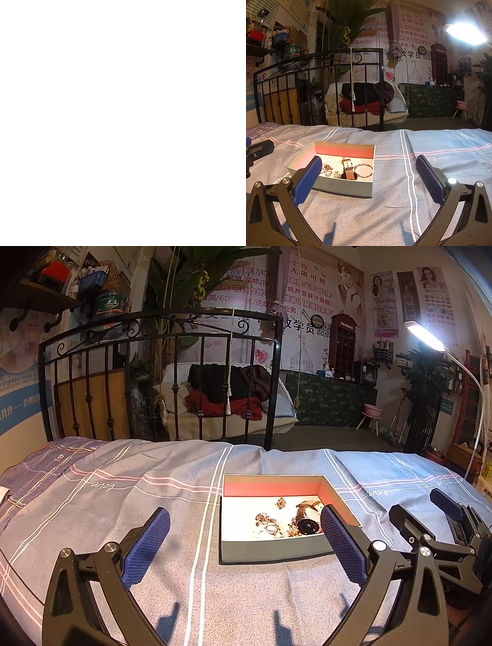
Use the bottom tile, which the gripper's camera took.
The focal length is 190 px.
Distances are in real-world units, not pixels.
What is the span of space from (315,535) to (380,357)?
3.532 metres

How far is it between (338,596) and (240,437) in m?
1.318

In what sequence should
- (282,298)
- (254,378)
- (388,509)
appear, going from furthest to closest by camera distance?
1. (282,298)
2. (254,378)
3. (388,509)

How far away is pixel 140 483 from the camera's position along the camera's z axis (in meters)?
0.322

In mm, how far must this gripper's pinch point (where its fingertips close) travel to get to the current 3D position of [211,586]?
130

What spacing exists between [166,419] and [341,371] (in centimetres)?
278.9

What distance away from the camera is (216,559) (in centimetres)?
21.7

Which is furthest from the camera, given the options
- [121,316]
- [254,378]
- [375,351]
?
[375,351]

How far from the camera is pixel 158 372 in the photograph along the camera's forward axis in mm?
1714

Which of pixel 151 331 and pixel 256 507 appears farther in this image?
pixel 151 331

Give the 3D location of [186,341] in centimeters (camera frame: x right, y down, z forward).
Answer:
(-74.1, -140.1, 198.8)

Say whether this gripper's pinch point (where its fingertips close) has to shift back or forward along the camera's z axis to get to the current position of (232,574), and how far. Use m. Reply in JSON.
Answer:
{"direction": "forward", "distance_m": 0.065}

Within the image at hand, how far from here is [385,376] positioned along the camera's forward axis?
2407mm

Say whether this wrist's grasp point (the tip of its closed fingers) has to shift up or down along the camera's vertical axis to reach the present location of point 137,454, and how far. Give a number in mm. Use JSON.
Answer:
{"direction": "up", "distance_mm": 31}

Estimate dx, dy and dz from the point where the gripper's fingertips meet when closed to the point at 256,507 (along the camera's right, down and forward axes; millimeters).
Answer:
(18, 61, 193)

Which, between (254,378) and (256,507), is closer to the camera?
(256,507)

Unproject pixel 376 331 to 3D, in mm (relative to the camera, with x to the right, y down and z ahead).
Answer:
(2347, -2187, 2246)

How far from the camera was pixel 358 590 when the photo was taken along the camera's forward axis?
160 mm

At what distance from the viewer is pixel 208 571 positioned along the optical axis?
195 millimetres

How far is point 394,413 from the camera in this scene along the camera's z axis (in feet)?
7.574

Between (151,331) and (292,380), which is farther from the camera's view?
(292,380)

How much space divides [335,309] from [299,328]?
91.9 cm

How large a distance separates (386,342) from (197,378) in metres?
3.141

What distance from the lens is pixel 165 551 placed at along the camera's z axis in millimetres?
206

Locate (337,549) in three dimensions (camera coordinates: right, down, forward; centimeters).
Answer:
(4.8, 5.0, 8.1)

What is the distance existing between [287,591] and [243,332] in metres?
0.869

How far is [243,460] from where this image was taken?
1.528 ft
